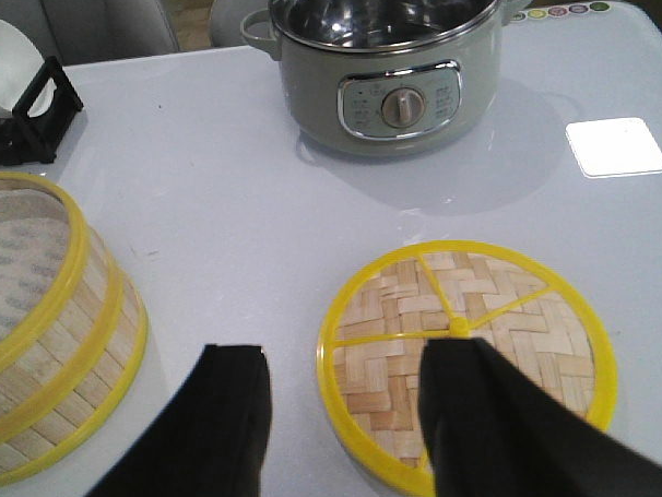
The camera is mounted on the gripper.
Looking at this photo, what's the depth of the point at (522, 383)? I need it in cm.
About 9 cm from the camera.
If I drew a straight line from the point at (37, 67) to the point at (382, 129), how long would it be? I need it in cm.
44 cm or so.
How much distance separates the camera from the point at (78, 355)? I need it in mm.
Somewhere near 389 mm.
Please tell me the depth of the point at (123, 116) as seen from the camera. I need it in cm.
The point at (123, 116) sits about 70 cm away.
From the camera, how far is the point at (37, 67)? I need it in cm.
About 66 cm.
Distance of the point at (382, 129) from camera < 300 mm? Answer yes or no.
No
